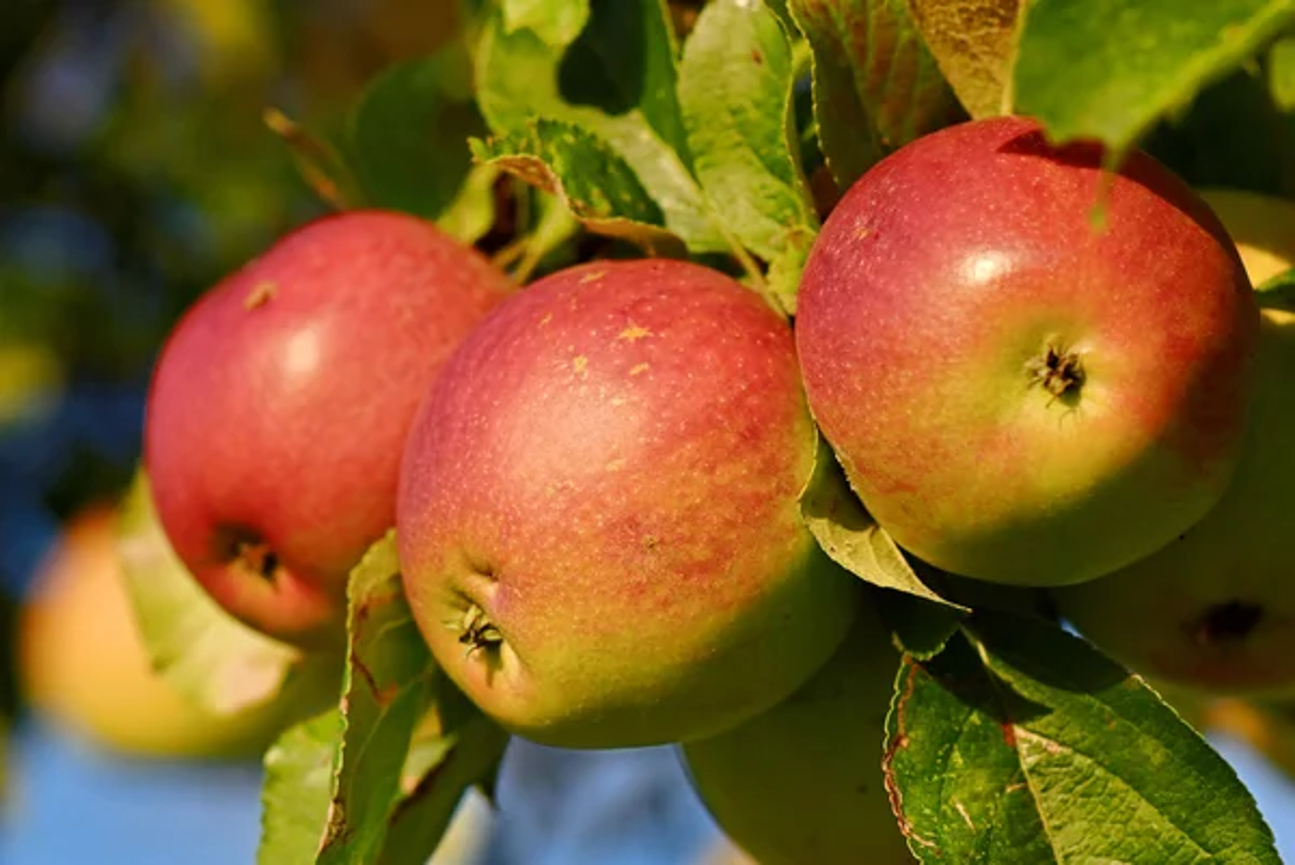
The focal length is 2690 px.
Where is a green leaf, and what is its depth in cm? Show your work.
Location: (620, 134)
Endpoints: (478, 48), (728, 246)
Apparent size = sqrt((728 - 478)^2 + (246 - 48)^2) = 319 px
True size ≈ 5.0 cm
Distance = focal length * true size / apparent size = 2690 * 5.0 / 319 = 42.2 cm
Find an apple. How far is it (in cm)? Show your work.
Location: (618, 512)
Endpoints: (614, 262), (626, 745)
Apparent size = sqrt((626 - 614)^2 + (745 - 262)^2) = 483 px
True size ≈ 6.5 cm
Distance = focal length * true size / apparent size = 2690 * 6.5 / 483 = 36.2 cm
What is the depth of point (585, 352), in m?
0.367
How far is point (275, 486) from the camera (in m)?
0.403
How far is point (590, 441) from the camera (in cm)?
36.1
